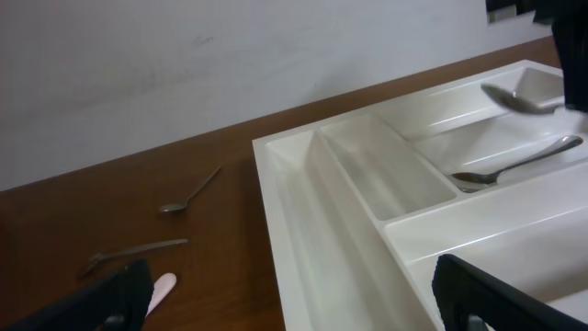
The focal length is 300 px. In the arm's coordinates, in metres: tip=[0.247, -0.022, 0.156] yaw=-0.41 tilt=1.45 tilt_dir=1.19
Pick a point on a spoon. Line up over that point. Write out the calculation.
Spoon: pixel (566, 142)
Where the gripper would land: below the picture
Gap right in the picture ≈ 0.303 m
Gap up in the picture ≈ 0.260 m
Picture right, in the arm's axes = (cos(yaw), sin(yaw)) = (cos(-0.41), sin(-0.41)) = (0.917, -0.399)
Picture up, in the arm's axes = (-sin(yaw), cos(yaw)) = (0.399, 0.917)
Move = gap right × picture right + gap up × picture up = 0.303 × (0.917, -0.399) + 0.260 × (0.399, 0.917) = (0.382, 0.118) m
Goal = tip + move = (0.247, -0.022) + (0.382, 0.118) = (0.629, 0.096) m
Distance to move = √(0.382² + 0.118²) = 0.400 m
Lined up before moving (within 0.02 m)? 0.400 ≥ 0.02, so no
